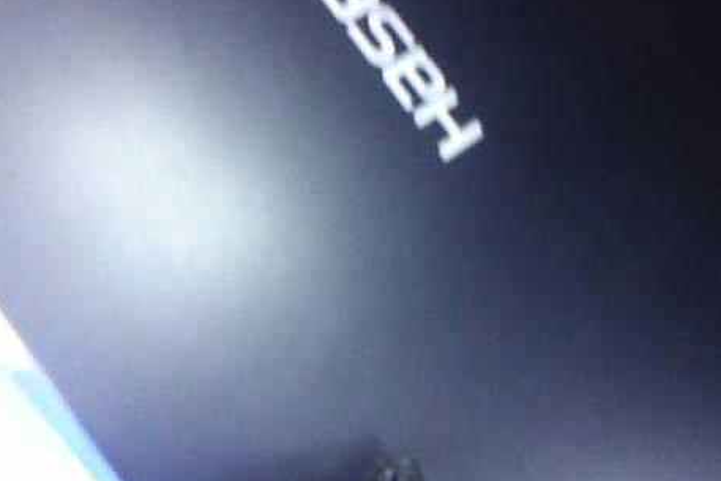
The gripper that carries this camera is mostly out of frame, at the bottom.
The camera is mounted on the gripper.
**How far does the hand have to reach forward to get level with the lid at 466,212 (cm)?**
approximately 4.2 cm

